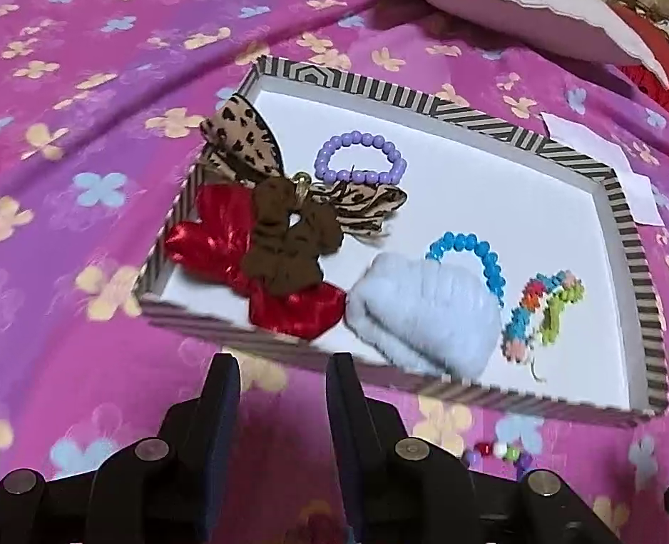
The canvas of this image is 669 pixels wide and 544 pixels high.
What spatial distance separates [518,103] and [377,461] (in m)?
0.456

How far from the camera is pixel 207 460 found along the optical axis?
7.6cm

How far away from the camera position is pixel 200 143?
0.304 metres

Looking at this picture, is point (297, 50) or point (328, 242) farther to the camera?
point (297, 50)

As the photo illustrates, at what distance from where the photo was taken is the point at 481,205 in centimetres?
32.2

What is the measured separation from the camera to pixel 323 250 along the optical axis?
0.252m

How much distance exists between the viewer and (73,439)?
0.182 metres

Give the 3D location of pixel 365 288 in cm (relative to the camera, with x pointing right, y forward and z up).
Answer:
(1.6, 22.5, -0.8)

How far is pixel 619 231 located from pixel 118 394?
0.386 metres

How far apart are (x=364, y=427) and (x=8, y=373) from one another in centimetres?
20.9

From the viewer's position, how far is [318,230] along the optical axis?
0.805ft

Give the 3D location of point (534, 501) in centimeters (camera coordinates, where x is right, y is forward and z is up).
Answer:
(3.7, 6.6, -4.2)

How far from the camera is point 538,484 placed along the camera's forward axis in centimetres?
7.0

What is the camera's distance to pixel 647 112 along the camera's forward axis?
461 millimetres

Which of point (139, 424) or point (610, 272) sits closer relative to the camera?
point (139, 424)

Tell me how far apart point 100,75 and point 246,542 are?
1.259ft

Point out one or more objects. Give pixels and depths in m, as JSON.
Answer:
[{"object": "red scrunchie", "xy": [214, 246], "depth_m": 0.224}]

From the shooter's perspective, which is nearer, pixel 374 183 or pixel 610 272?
pixel 374 183
